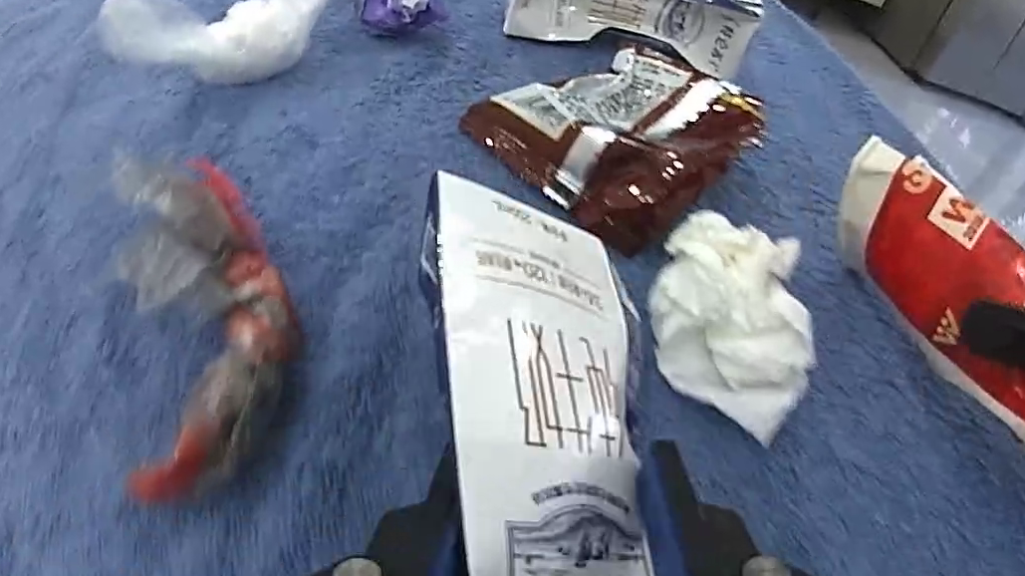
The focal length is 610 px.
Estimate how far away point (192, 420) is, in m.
0.120
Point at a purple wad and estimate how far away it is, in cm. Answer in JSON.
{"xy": [397, 2], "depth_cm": 24.3}
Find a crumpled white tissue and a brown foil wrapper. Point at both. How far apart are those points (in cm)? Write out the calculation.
Crumpled white tissue: pixel (731, 326), depth ~ 17.7 cm
Brown foil wrapper: pixel (632, 146), depth ~ 21.2 cm
Gap in the image plane ~ 6.8 cm
Depth gap = 21.2 - 17.7 = 3.5 cm
Distance = sqrt(gap in the image plane**2 + depth gap**2) = sqrt(6.8**2 + 3.5**2) = 7.6 cm
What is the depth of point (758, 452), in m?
0.176
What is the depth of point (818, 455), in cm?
18.1
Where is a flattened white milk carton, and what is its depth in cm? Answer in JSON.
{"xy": [532, 406], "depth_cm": 11.2}
